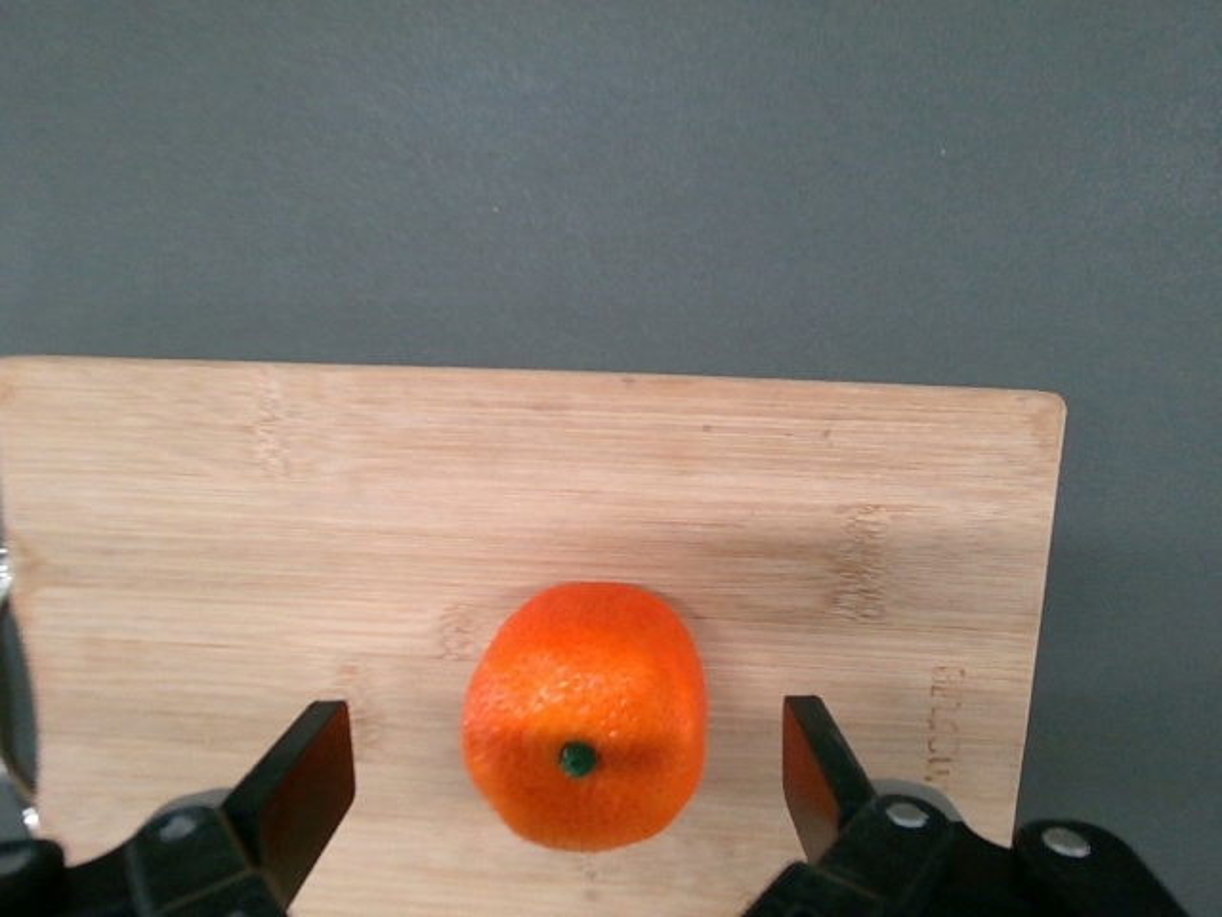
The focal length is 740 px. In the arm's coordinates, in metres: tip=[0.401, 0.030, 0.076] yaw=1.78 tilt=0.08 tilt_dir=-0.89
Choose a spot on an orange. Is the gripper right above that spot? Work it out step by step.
Orange: at (587, 705)
Going straight down, the gripper lands at: (577, 721)
Gap right in the image ≈ 0.003 m
Gap up in the image ≈ 0.003 m
Image right, in the arm's axes = (cos(yaw), sin(yaw)) = (cos(1.78), sin(1.78)) = (-0.208, 0.978)
Image up, in the arm's axes = (-sin(yaw), cos(yaw)) = (-0.978, -0.208)
Move = gap right × image right + gap up × image up = 0.003 × (-0.208, 0.978) + 0.003 × (-0.978, -0.208) = (-0.004, 0.002) m
Goal = tip + move = (0.401, 0.030) + (-0.004, 0.002) = (0.397, 0.032) m
Distance to move = √((-0.004)² + 0.002²) = 0.004 m
Lined up (within 0.02 m)? 0.004 < 0.02, so yes
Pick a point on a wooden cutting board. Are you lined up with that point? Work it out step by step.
Wooden cutting board: at (252, 539)
Going straight down, the gripper lands at: (577, 721)
Gap right in the image ≈ -0.110 m
Gap up in the image ≈ 0.032 m
Image right, in the arm's axes = (cos(yaw), sin(yaw)) = (cos(1.78), sin(1.78)) = (-0.208, 0.978)
Image up, in the arm's axes = (-sin(yaw), cos(yaw)) = (-0.978, -0.208)
Move = gap right × image right + gap up × image up = -0.110 × (-0.208, 0.978) + 0.032 × (-0.978, -0.208) = (-0.008, -0.114) m
Goal = tip + move = (0.401, 0.030) + (-0.008, -0.114) = (0.393, -0.084) m
Distance to move = √((-0.008)² + (-0.114)²) = 0.114 m
Lined up (within 0.02 m)? 0.114 ≥ 0.02, so no
